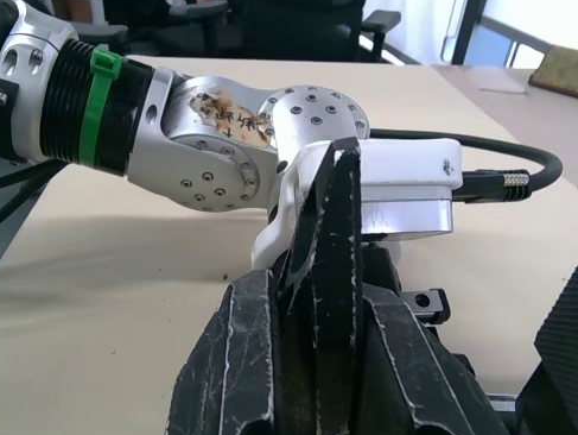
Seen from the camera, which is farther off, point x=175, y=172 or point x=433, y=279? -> point x=433, y=279
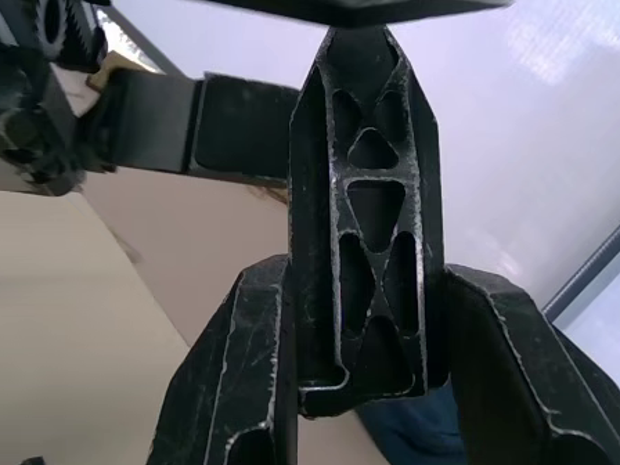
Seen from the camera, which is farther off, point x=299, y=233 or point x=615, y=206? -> point x=615, y=206
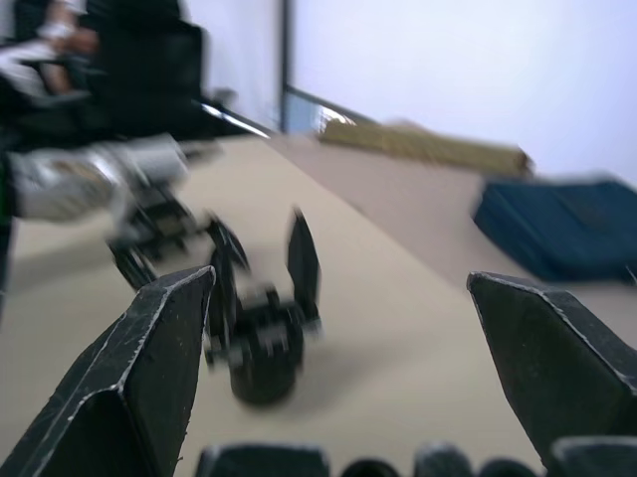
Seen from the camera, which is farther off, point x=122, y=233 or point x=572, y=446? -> point x=122, y=233
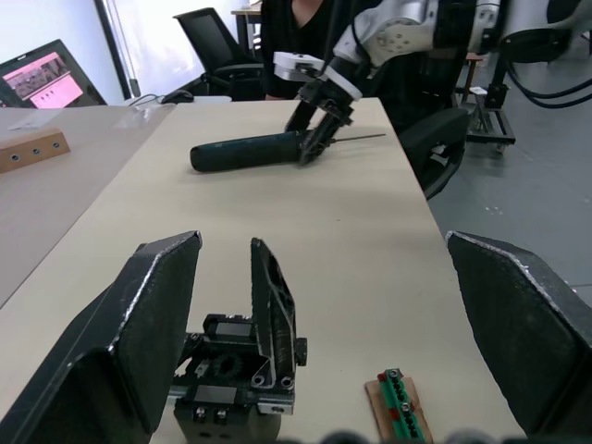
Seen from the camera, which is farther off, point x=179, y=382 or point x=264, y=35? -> point x=264, y=35
